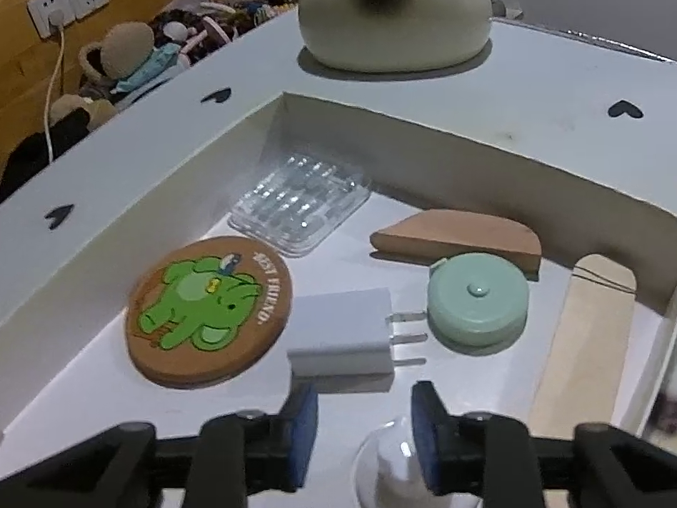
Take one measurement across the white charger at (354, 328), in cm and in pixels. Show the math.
True size: about 3.8 cm
Opposite edges: (353, 291), (357, 375)
Size in pixels = sqrt((357 - 353)^2 + (375 - 291)^2) = 84 px
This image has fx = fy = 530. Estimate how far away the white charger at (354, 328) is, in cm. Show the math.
Depth = focal length * true size / size in pixels = 530 * 3.8 / 84 = 24.0 cm
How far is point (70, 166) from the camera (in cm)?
41.2
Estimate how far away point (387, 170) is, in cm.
31.0
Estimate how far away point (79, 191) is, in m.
0.38
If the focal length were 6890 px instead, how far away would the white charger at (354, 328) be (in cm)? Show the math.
Depth = focal length * true size / size in pixels = 6890 * 3.8 / 84 = 311.7 cm
